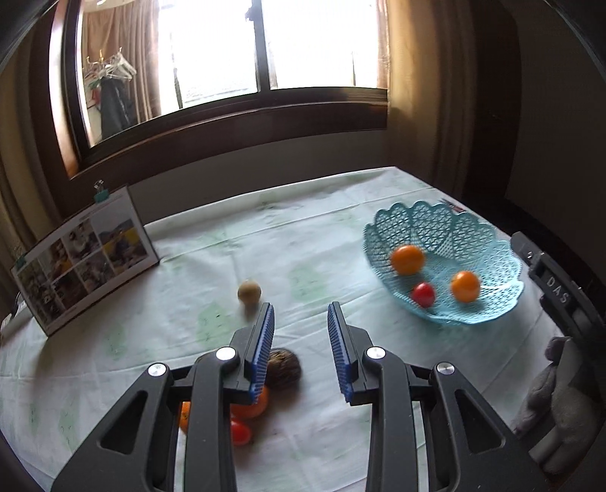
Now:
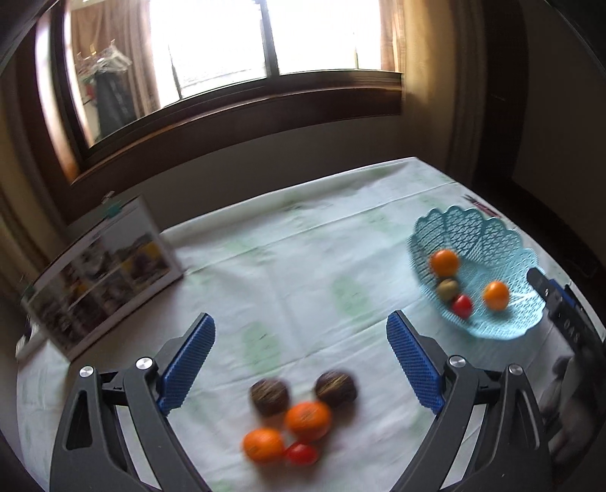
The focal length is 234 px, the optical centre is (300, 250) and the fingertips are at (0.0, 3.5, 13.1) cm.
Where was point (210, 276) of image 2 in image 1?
[182, 263]
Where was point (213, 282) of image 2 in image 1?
[183, 268]
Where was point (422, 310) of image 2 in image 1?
[380, 299]
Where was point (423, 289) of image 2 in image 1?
[382, 279]
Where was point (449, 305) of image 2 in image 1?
[409, 296]
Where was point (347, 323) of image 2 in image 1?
[299, 308]
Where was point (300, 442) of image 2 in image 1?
[233, 419]
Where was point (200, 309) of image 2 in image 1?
[167, 291]
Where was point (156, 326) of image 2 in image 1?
[127, 305]
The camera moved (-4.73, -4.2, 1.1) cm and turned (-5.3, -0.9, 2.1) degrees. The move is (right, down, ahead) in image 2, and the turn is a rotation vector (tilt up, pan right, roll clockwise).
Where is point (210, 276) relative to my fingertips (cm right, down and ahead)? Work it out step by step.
Match in image 1: (182, 263)
Lens distortion: small
Corrected for the turn = (182, 263) rotated by (5.3, 0.9, -2.1) degrees = (187, 246)
Disparity in y = 246 - 276 = -30 px
Pixels from centre = 246 - 250 = -4 px
Depth = (focal length · move down - pixels from centre · move ahead) / disparity = (234 · (-4.2) - (-4) · 1.1) / (-30) = (-982.8 - (-4.4)) / (-30) = -978.4 / (-30) = 32.6 cm
Right of the camera ≈ -13.3 cm
Down from the camera ≈ 3.9 cm
From the fingertips = (right, down, depth) - fingertips = (-13.3, 3.9, 32.6) - (0.0, 3.5, 13.1) = (-13.3, 0.4, 19.5) cm
Between the fingers? no
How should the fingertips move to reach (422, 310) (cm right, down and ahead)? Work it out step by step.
Match in image 1: (380, 299)
Lens distortion: too large to triangulate
Estimated depth ≈ 24.6 cm
Right of the camera ≈ 14.6 cm
Down from the camera ≈ 7.3 cm
From the fingertips = (right, down, depth) - fingertips = (14.6, 7.3, 24.6) - (0.0, 3.5, 13.1) = (14.6, 3.8, 11.5) cm
Between the fingers? no
